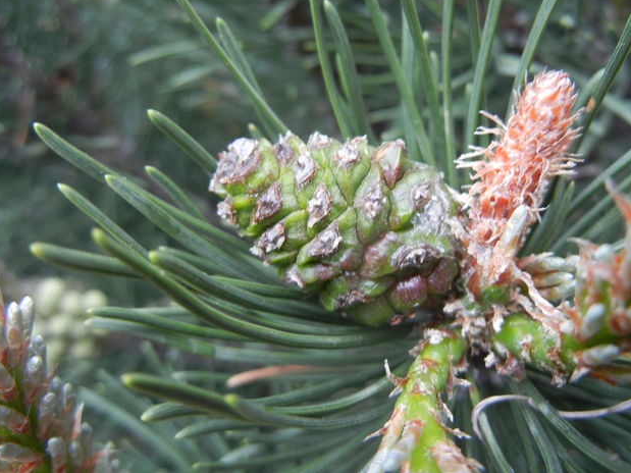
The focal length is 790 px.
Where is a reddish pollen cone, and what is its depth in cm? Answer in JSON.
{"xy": [516, 176], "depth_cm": 8.9}
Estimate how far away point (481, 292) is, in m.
0.091
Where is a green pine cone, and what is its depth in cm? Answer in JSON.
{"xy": [345, 220], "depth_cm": 8.8}
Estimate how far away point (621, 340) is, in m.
0.071
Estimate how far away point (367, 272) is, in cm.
9.0
